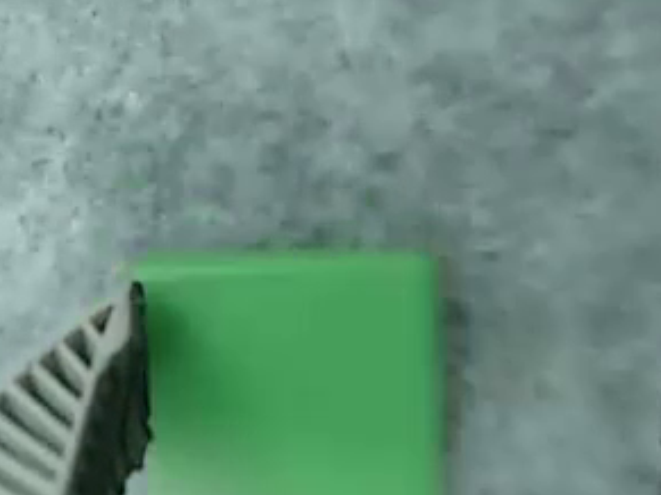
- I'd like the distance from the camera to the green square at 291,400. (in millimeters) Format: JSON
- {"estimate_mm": 127}
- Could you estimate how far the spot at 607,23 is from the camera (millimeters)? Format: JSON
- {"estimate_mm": 127}
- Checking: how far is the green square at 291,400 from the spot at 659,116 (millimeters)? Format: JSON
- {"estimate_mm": 57}
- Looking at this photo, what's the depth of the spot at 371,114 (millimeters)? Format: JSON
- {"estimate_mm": 127}
